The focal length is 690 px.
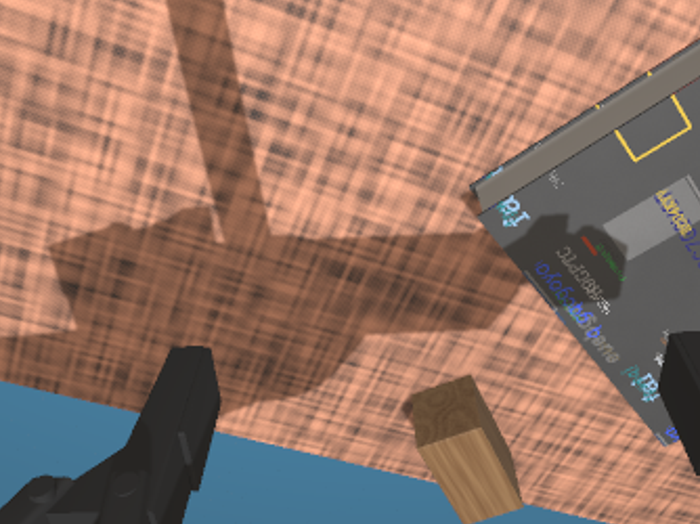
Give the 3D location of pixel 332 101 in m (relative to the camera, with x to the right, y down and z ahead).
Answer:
(-0.006, -0.054, 0.229)

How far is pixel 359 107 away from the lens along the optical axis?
0.756 ft

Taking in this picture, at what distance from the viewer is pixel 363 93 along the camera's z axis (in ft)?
0.745

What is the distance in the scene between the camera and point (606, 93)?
22.6cm

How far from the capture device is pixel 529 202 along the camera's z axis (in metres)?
0.227

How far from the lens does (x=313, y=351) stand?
295 mm

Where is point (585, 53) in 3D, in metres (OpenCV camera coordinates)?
(0.078, -0.069, 0.217)

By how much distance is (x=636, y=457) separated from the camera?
335 millimetres

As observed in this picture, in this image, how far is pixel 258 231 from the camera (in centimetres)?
26.1

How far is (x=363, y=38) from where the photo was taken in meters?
0.216

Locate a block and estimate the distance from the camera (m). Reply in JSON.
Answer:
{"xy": [466, 451], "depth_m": 0.287}
